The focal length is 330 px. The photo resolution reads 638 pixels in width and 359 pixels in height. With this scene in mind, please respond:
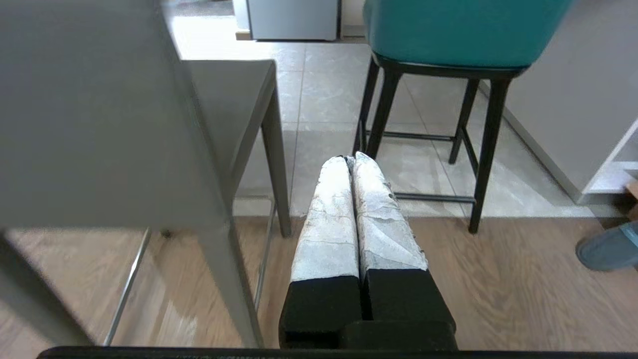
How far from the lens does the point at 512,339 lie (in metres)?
0.785

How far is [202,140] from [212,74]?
1.123 ft

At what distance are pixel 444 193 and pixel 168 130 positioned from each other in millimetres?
1082

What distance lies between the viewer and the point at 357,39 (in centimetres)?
237.1

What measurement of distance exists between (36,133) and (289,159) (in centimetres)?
105.5

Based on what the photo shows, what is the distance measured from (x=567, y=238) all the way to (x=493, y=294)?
1.223 ft

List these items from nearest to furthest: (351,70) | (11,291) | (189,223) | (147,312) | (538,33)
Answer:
(189,223) → (11,291) → (538,33) → (147,312) → (351,70)

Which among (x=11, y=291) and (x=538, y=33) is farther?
(x=538, y=33)

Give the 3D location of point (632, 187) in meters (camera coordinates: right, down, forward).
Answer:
(0.970, 0.014, 0.980)

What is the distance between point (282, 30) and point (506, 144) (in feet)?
5.549

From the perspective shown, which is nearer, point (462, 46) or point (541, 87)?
point (462, 46)

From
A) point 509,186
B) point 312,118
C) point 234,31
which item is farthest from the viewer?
point 234,31

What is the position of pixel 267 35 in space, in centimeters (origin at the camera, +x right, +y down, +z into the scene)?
(-37.2, -107.1, 232.6)

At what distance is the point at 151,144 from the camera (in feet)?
0.909

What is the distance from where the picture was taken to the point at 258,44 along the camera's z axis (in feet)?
7.522

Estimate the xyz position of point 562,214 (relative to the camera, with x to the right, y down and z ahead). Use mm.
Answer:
(839, 107, 1090)

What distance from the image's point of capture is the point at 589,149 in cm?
99.4

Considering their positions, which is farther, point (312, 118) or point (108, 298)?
point (312, 118)

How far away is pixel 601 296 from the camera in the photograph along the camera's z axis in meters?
0.870

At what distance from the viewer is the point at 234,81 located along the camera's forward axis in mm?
560

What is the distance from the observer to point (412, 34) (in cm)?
64.8

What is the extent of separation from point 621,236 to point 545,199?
266mm

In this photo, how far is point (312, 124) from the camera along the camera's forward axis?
151.3cm
